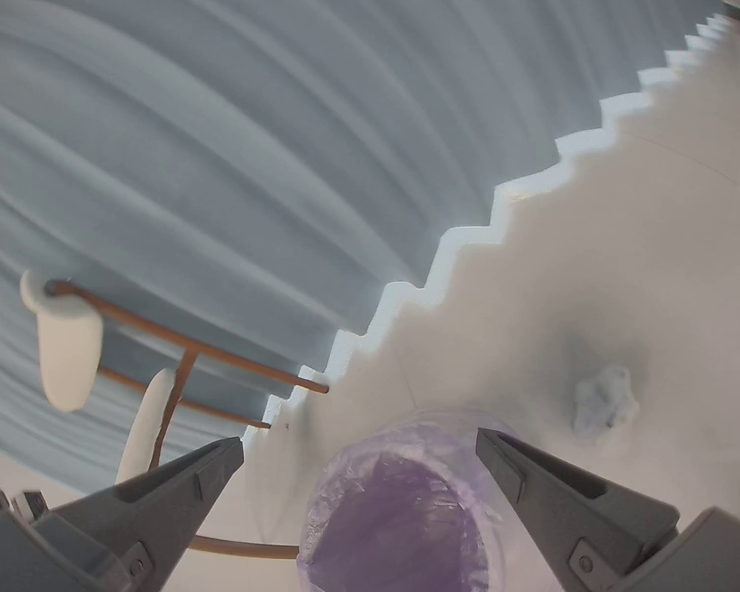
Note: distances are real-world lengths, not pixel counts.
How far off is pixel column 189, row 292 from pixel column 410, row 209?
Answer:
53.2 cm
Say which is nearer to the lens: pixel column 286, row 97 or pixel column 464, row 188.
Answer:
pixel column 286, row 97
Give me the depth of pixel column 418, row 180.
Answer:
53.4 cm
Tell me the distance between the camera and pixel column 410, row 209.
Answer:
56.3 cm
